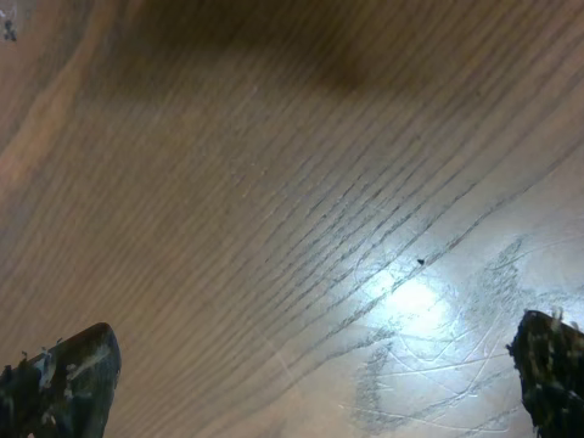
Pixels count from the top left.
Which is closer to the camera if you compare the spot at column 50, row 359 and the spot at column 232, row 229? The spot at column 50, row 359
Which is closer to the camera if you compare the spot at column 358, row 349 and the spot at column 175, row 31? The spot at column 175, row 31
Which is closer to the camera if you compare the spot at column 375, row 403 and the spot at column 371, row 206? The spot at column 371, row 206
